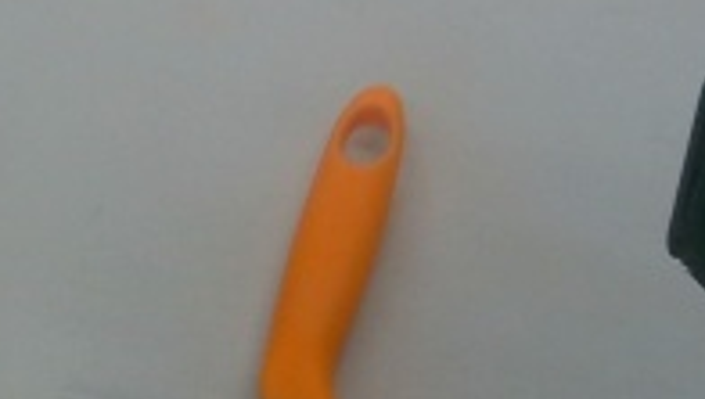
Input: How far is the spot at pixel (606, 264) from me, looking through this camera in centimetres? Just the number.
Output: 25.1
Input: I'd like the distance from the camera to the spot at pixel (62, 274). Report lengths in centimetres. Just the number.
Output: 23.4
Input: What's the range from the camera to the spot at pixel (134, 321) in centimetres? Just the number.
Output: 22.8
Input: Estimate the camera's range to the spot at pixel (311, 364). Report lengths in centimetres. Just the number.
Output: 20.9
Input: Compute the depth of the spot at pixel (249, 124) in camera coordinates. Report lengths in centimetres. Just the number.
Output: 27.2
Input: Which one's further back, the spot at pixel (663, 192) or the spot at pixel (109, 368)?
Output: spot at pixel (663, 192)
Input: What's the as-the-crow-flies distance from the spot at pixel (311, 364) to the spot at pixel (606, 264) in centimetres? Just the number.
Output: 9.8
